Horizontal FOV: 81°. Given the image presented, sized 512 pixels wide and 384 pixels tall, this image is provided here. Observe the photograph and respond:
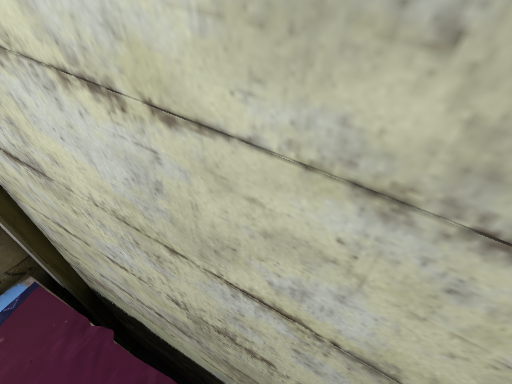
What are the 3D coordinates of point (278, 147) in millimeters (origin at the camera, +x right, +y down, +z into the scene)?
(10, -20, 133)

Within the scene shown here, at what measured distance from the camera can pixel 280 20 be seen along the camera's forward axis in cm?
9.7

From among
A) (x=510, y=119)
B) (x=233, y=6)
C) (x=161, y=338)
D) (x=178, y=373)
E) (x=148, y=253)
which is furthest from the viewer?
(x=178, y=373)

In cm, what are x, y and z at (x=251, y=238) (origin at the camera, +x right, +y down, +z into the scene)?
(-0.3, 3.1, 20.0)

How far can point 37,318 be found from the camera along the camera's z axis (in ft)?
2.341

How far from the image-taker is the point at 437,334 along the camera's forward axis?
6.38 inches

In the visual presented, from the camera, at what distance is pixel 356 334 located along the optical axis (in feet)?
0.689

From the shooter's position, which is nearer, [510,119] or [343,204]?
[510,119]

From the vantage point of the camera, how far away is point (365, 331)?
0.201 metres

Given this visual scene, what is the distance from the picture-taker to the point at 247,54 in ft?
0.365

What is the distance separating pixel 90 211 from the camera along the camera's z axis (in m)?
0.361

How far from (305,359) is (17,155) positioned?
16.25 inches

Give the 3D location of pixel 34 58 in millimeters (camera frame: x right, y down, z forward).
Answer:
(-144, -87, 195)

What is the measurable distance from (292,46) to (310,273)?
0.136 meters

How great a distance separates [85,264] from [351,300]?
2.078 ft

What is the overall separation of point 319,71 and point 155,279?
382mm

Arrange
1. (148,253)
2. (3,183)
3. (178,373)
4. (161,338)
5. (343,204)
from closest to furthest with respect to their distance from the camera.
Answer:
(343,204) < (148,253) < (3,183) < (161,338) < (178,373)

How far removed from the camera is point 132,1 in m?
0.124

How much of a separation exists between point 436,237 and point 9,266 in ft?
3.119

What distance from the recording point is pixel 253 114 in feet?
0.422

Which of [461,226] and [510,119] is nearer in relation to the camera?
[510,119]

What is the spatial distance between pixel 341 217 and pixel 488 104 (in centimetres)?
7.4

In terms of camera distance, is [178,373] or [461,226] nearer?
[461,226]
